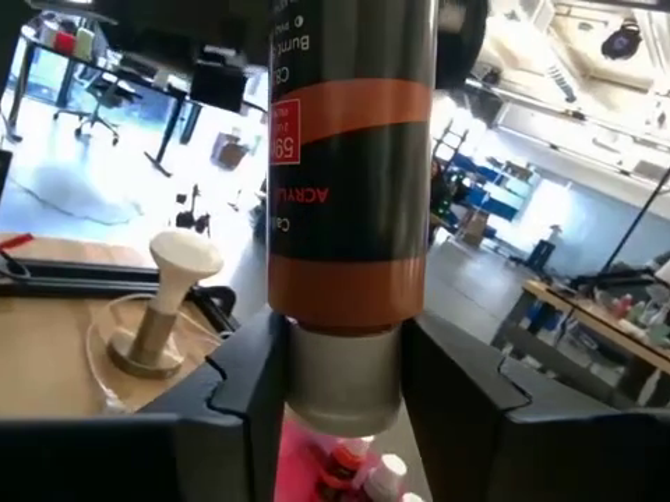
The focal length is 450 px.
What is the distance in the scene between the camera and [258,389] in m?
0.07

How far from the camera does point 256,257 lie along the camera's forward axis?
3.58 m

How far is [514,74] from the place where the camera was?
208.65 inches

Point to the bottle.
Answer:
[351,168]

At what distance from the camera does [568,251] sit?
16.782 ft

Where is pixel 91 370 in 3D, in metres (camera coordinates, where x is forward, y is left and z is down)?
(0.516, 0.286, 0.140)

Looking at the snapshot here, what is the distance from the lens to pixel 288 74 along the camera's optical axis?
0.08 metres

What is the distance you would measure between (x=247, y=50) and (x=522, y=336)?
292.3 centimetres

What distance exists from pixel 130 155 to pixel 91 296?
4247mm

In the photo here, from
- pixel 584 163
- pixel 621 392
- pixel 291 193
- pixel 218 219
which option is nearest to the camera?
pixel 291 193

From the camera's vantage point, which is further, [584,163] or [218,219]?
[584,163]

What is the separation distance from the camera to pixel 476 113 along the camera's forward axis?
5.37m

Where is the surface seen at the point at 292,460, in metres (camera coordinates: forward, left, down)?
(0.538, 0.051, 0.249)

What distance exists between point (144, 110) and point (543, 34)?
396.0 cm

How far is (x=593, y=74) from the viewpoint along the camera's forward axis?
4.95 metres

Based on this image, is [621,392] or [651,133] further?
[651,133]

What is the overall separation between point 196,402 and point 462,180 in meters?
5.63

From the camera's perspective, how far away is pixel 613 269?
3040mm
